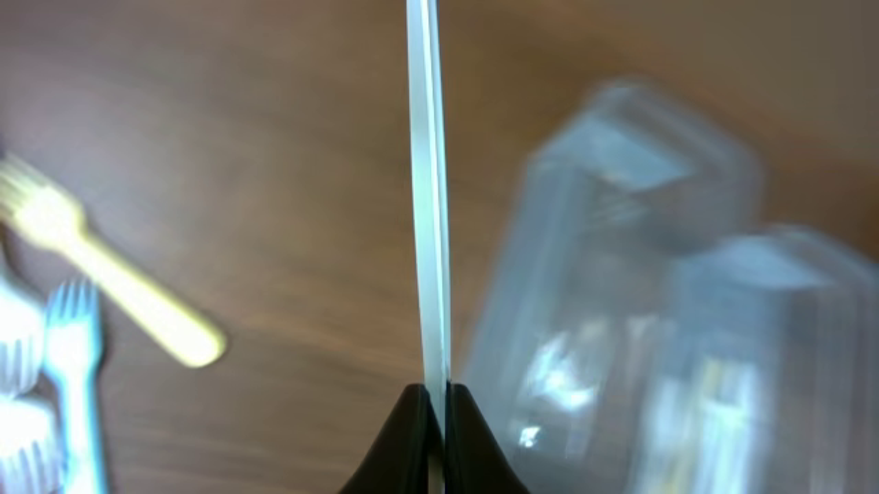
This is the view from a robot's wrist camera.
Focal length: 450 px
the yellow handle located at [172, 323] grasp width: 0.02 m
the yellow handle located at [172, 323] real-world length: 0.10 m
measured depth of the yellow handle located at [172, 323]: 0.26 m
